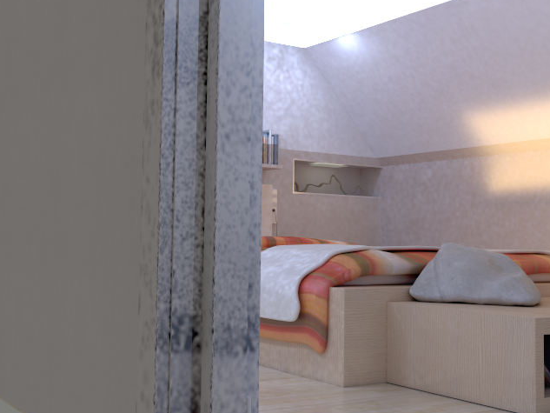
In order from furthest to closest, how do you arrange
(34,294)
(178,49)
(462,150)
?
(462,150) → (34,294) → (178,49)

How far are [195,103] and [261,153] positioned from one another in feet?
0.48

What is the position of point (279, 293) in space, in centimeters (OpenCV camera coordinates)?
(2, 34, 308)

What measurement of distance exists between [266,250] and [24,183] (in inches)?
52.5

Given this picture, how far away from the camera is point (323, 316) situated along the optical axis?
2.94 meters

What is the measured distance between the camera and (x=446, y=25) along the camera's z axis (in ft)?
18.3

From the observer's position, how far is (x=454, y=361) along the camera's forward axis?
273 centimetres

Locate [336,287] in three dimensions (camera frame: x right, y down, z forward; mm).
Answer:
(231, 305, 2955)

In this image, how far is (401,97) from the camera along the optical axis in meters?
6.38

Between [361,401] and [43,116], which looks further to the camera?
[361,401]

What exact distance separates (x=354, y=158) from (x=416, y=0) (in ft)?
5.84

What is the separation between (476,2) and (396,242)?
95.8 inches

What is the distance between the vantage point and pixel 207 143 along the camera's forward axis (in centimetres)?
132

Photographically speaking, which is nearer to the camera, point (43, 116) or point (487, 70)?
point (43, 116)

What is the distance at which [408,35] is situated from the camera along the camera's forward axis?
5861 mm

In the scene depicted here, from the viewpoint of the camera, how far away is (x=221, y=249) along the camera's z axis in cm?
130

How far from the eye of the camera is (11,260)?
8.11 feet

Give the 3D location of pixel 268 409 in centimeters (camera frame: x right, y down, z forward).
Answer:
(-2, 64, 243)

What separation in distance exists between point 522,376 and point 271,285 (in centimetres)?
103

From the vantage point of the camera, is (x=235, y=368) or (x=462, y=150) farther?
(x=462, y=150)

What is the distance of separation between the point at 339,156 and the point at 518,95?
1746 millimetres

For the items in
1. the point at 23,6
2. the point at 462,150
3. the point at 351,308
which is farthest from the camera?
the point at 462,150

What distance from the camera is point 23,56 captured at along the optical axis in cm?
247
